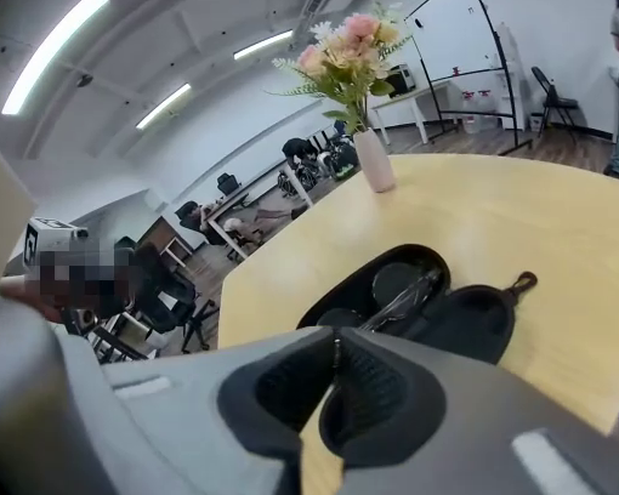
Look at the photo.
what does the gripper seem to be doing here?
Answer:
reaching toward the open black case
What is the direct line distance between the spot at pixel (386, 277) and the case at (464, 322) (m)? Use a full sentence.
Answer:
A straight line from the spot at pixel (386, 277) to the case at (464, 322) would be 0.085 m long.
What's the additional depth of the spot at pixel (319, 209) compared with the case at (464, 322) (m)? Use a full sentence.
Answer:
The extra depth of the spot at pixel (319, 209) over the case at (464, 322) is 0.372 m.
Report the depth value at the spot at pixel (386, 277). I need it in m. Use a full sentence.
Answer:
From where the picture was taken, the spot at pixel (386, 277) is about 0.177 m away.
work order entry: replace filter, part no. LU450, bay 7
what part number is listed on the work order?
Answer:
the part number is LU450.
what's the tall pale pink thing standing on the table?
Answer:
a vase with flowers in it
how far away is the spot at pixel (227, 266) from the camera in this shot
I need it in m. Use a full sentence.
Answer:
The distance from the camera to the spot at pixel (227, 266) comes out to 2.878 m.
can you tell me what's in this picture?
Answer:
a gripper is over a light wooden table with an open black case and a pink vase of flowers, in a big room with desks, chairs and people in the background.
